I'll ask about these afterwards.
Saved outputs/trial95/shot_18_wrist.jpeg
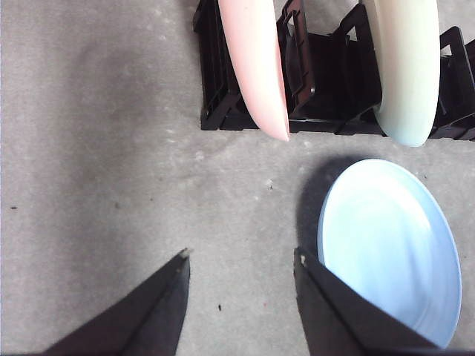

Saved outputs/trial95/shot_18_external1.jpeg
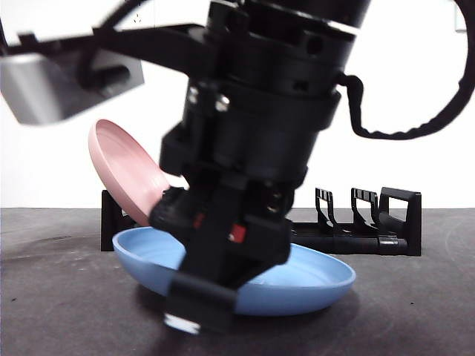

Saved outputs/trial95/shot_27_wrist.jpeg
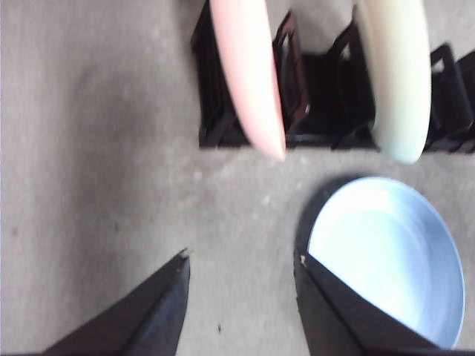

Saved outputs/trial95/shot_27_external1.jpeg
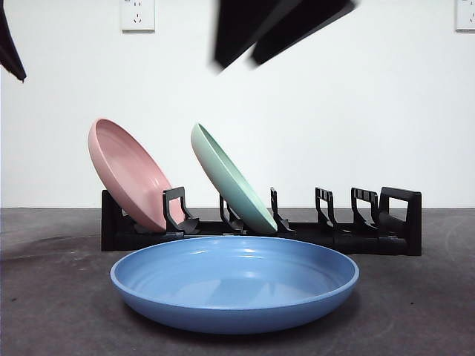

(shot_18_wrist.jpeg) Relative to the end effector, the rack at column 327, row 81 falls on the right.
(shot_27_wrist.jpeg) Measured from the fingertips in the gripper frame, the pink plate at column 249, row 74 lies 0.1 in to the right, 2.3 in up and 5.0 in forward.
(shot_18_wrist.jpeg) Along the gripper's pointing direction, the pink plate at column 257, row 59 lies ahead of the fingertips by 4.9 in.
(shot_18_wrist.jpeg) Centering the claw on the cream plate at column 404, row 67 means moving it 4.8 in to the right and 2.4 in up.
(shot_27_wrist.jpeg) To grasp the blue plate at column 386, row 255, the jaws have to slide right.
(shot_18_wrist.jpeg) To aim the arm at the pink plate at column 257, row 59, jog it 0.3 in to the right and 2.6 in up.
